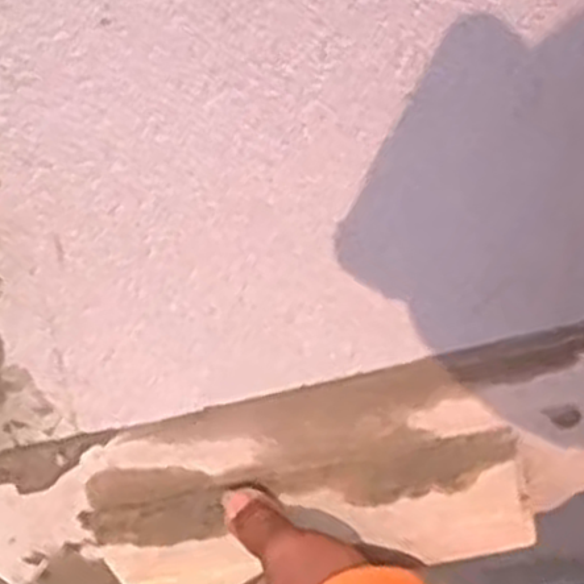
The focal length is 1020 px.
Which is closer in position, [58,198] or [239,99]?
[239,99]

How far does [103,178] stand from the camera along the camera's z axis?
408mm

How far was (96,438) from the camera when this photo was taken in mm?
577

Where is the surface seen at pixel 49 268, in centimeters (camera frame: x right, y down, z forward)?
(-10.6, -1.1, 45.6)

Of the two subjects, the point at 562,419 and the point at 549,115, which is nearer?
the point at 549,115

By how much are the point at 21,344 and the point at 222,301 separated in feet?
0.334

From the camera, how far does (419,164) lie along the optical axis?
41.0 cm

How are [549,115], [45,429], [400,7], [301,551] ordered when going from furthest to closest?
[45,429] > [301,551] > [549,115] > [400,7]

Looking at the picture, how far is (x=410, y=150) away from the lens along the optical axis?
1.323 feet

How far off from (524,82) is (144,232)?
17.0cm

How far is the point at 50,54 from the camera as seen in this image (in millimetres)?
355

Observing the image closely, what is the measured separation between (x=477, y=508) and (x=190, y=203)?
8.91 inches

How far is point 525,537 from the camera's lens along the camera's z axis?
532 millimetres

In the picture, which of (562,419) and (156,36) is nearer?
(156,36)

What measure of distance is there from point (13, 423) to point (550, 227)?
303 millimetres

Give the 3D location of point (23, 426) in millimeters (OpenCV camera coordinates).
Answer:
(-144, 72, 565)

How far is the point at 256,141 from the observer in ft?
1.297

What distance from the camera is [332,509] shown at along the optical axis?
0.561 m

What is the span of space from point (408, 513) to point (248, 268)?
0.551ft

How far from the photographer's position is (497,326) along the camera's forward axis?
509 mm

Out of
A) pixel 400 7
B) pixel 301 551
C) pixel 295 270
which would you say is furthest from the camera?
pixel 301 551

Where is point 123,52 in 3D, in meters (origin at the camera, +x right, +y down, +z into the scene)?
(-0.058, -0.083, 0.355)

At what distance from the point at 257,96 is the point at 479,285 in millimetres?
164
